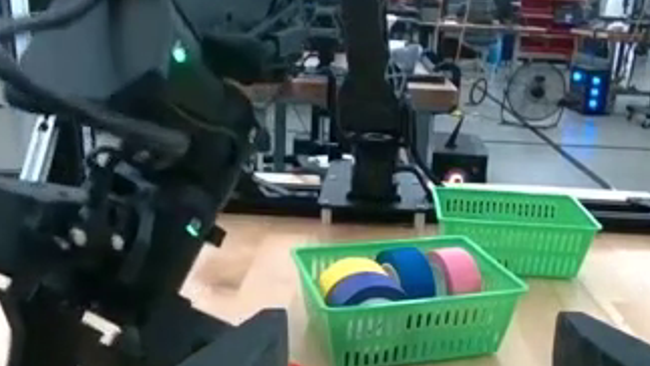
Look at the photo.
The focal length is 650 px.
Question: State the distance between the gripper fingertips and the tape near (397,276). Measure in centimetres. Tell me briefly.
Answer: roughly 36.5cm

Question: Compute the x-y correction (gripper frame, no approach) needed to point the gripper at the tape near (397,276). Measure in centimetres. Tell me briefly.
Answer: Shift 1.1cm right and 14.1cm down.

